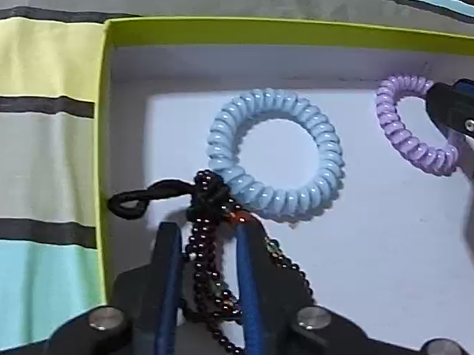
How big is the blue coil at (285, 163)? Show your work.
Real size ≈ 5.3 cm
Edge pixels: (234, 98), (320, 208)
Apparent size = √((320 − 234)² + (208 − 98)²) = 140 px
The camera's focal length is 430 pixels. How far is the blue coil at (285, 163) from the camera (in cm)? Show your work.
Depth = focal length × real size / apparent size = 430 × 5.3 / 140 = 16.3 cm
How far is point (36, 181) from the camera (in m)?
0.143
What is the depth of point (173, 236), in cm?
10.7
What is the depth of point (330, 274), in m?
0.141
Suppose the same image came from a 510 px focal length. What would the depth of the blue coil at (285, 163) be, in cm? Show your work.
Depth = focal length × real size / apparent size = 510 × 5.3 / 140 = 19.3 cm
